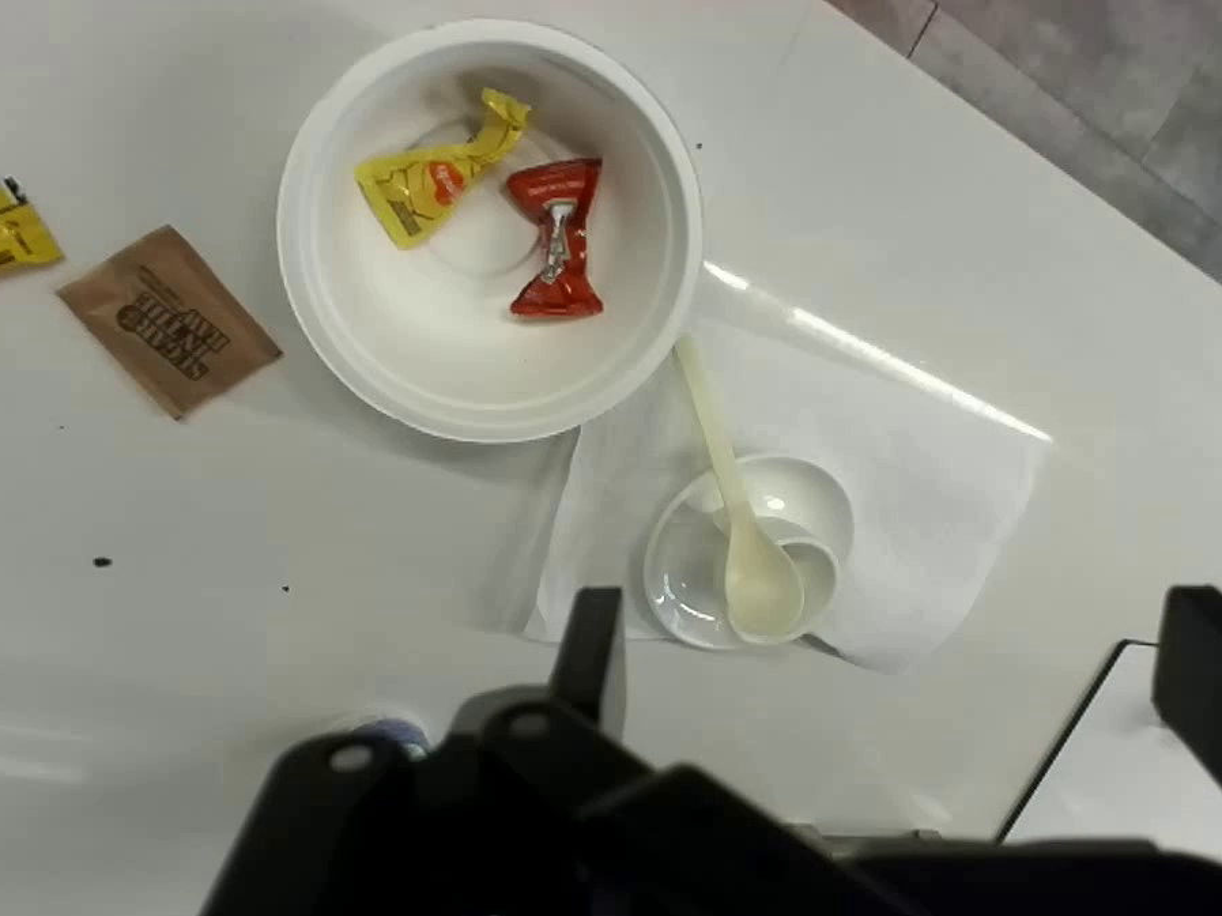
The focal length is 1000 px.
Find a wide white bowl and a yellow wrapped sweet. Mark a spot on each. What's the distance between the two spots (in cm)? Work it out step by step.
Wide white bowl: at (418, 362), depth ≈ 39.3 cm
Yellow wrapped sweet: at (425, 183), depth ≈ 37.7 cm
Gap across the image ≈ 6.6 cm
Depth gap = 39.3 - 37.7 = 1.6 cm
Total distance = sqrt(gap across the image^2 + depth gap^2) = sqrt(6.6^2 + 1.6^2) = 6.8 cm
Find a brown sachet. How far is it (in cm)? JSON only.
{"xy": [169, 321], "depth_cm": 38.4}
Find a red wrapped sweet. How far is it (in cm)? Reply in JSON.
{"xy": [559, 245], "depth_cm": 41.1}
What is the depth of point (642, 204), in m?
0.398
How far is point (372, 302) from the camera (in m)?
0.382
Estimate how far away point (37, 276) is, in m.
0.365
